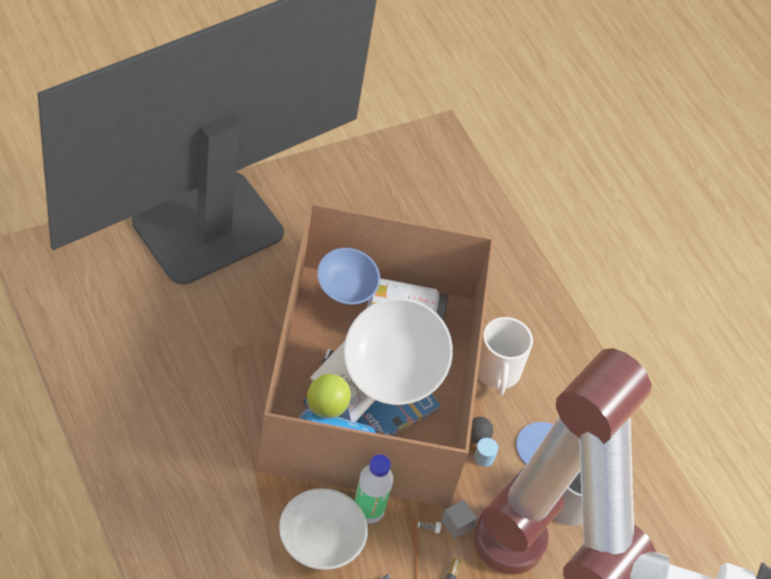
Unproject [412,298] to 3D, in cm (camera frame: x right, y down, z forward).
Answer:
(4.4, 1.5, 242.1)

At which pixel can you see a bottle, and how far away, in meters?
[374,488], 2.199 meters

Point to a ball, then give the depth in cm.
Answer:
(480, 429), 235.7 cm

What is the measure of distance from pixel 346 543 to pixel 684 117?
2227mm

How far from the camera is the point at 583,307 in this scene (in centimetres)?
369.9

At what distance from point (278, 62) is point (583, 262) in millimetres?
1626

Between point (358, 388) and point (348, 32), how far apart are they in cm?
56.1

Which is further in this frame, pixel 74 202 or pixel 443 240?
pixel 443 240

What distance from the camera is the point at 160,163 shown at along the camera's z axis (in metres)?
2.338

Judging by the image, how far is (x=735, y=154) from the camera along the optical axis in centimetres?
406.2

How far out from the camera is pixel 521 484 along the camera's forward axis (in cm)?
211.6

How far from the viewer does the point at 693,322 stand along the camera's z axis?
3.717 meters

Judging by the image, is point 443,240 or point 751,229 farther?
point 751,229

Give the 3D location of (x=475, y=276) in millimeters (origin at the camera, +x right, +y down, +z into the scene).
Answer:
(149, -22, 2495)

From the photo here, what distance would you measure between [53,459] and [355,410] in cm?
119.6

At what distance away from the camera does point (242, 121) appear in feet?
7.816

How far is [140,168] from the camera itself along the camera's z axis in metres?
2.315

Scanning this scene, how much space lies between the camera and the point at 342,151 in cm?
270.2

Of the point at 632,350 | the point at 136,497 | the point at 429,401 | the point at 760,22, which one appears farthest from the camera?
the point at 760,22
